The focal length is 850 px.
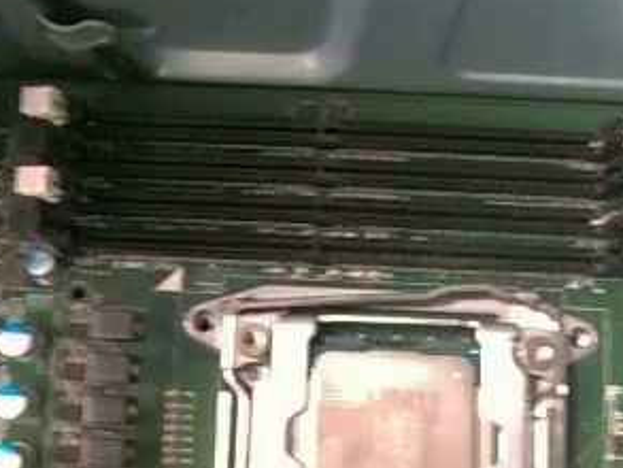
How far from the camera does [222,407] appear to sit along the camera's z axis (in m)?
0.200

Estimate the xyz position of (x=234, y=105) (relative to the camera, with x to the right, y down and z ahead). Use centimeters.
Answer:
(-2.0, -3.3, 22.5)

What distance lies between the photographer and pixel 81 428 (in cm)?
20.0

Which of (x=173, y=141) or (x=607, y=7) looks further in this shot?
(x=173, y=141)

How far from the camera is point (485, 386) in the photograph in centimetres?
20.1

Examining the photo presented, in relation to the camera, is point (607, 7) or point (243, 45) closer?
point (607, 7)

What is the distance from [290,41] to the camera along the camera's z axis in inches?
8.46

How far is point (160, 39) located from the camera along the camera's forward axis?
0.707 feet

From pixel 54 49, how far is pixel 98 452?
10.0 centimetres

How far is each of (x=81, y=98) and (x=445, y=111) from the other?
94 millimetres

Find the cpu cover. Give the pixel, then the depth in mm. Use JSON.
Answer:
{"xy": [251, 443], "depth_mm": 197}

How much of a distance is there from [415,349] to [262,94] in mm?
78

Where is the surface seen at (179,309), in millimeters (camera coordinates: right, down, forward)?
(-33, 19, 210)

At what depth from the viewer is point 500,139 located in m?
0.222

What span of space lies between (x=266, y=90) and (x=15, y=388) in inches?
3.89

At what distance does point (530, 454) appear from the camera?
0.649ft

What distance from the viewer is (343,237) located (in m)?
0.214

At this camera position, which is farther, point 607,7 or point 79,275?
point 79,275
